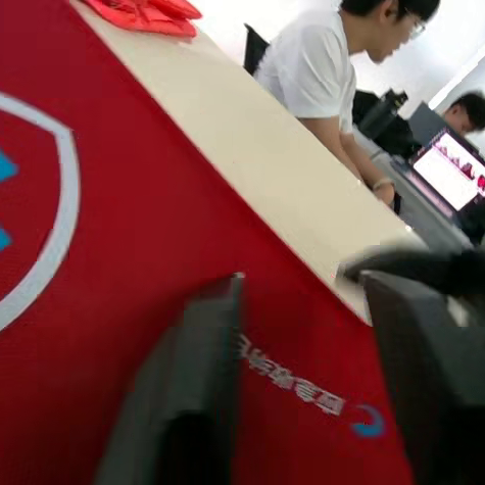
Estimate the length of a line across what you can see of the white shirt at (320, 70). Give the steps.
Real span ≈ 24.4 cm
Edge pixels: (259, 66), (355, 73)
Apparent span = √((355 − 259)² + (73 − 66)²) = 96 px
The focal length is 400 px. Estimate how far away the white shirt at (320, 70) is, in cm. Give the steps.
Distance from the camera = focal length × real span ÷ apparent span = 400 × 24.4 ÷ 96 = 101.7 cm
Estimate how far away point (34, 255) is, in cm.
8.8
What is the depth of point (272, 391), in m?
0.10
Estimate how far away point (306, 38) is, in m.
0.98
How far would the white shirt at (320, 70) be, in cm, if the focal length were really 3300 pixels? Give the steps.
Distance from the camera = focal length × real span ÷ apparent span = 3300 × 24.4 ÷ 96 = 838.8 cm
